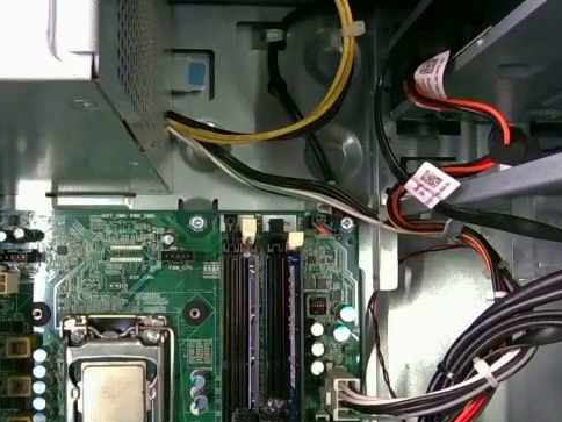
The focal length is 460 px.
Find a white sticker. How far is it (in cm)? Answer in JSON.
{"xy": [431, 184], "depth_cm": 15.4}
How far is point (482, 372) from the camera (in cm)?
17.1
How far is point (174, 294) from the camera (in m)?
0.223
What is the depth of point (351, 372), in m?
0.218
